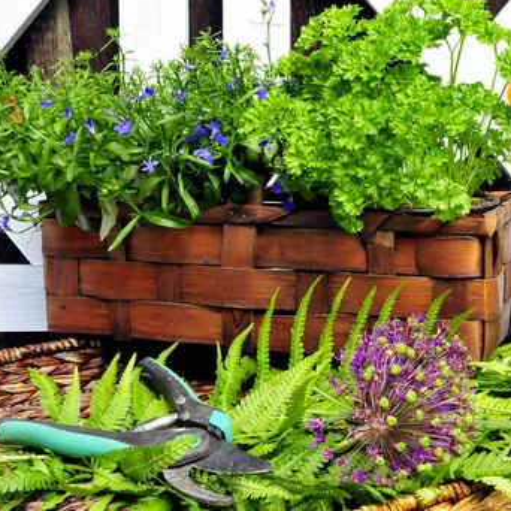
> The lobelia plant near (108,135) or the purple allium flower near (402,402): which one is nearer the camera?
a) the purple allium flower
b) the lobelia plant
a
> Depth reading at the pruning shears near (151,434)?
a) 202 cm
b) 110 cm
b
> How far from the camera would you say the wicker basket planter near (289,260) is?
a) 128 cm
b) 65 cm
a
> Range to point (338,21)?
a) 267 cm
b) 127 cm
b
